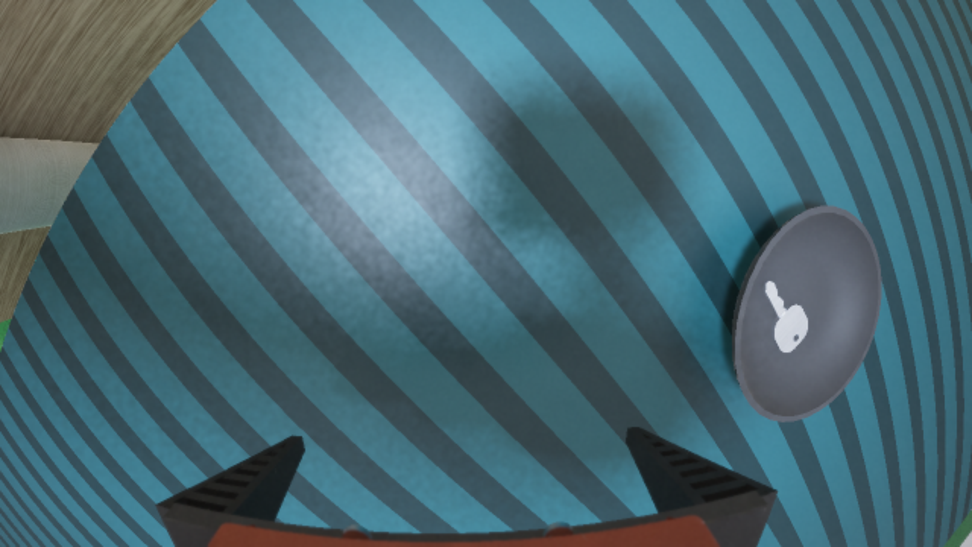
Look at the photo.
**Suppose you drive the end effector forward by 3 centimeters. Would you still come up short of the bowl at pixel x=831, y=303?**
Yes.

**How far would the fingers have to move in a straight line to touch the key?**
About 16.4 centimeters.

**Find the offset of the spot at pixel x=84, y=178 from the fingertip point, expressed in the gripper frame.**
Left by 19.0 centimeters, then up by 8.9 centimeters, then forward by 5.5 centimeters.

**Align with the spot at pixel x=533, y=420: left or right?**
Right.

**How deep is the spot at pixel x=533, y=420 relative to the fingertips, in the gripper's pointing direction?**
About 6.1 centimeters.

